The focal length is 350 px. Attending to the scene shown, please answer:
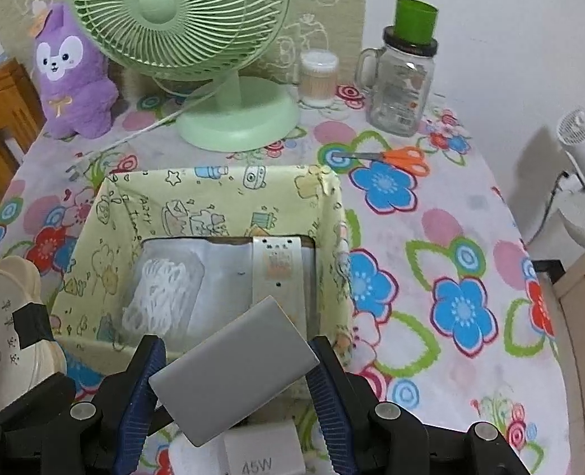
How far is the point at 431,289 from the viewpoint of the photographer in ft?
1.05

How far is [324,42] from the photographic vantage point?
48.1 centimetres

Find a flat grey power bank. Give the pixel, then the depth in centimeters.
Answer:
[235, 369], 9.2 centimeters

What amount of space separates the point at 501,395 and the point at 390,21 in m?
0.52

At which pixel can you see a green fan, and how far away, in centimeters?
(181, 3), 22.9 centimeters

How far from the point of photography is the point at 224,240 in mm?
337

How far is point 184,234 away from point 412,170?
290mm

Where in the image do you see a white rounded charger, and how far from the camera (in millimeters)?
(195, 465), 205 millimeters

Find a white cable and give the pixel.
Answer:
[161,288]

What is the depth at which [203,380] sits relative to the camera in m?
0.09

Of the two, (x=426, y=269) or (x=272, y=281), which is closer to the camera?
(x=272, y=281)

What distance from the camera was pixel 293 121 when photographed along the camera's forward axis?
457 millimetres

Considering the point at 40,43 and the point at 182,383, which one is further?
the point at 40,43

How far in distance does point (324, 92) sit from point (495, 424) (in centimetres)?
46.1

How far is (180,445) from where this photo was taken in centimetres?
21.3

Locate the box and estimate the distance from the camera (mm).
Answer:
[103, 259], 245 mm

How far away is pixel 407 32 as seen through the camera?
1.136 ft

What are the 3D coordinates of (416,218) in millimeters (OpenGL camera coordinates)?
(140, 22, -372)

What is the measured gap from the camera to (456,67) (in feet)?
1.69

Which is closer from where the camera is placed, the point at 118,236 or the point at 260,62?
the point at 118,236

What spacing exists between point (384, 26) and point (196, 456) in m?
0.59

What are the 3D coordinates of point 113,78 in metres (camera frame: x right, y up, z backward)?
(-0.287, 0.275, -0.477)
